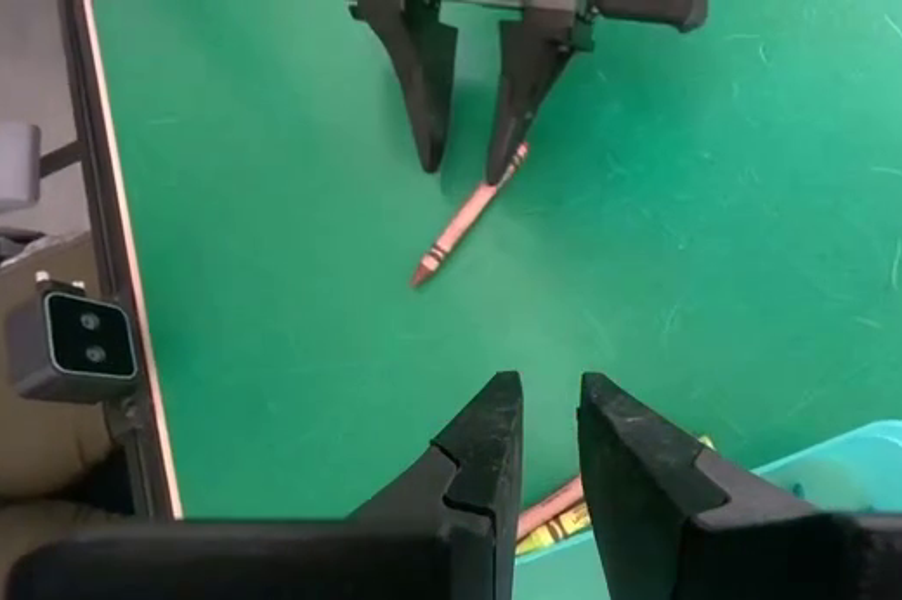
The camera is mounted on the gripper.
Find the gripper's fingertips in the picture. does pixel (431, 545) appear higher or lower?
Lower
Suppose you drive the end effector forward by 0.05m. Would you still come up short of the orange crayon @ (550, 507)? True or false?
True
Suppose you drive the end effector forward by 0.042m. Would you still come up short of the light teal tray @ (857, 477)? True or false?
True
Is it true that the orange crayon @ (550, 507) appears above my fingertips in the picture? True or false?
False
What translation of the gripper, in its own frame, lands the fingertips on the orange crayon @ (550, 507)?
0.008m right; 0.104m down; 0.095m forward
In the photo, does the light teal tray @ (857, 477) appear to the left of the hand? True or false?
False
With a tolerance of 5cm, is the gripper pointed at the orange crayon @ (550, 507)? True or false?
False
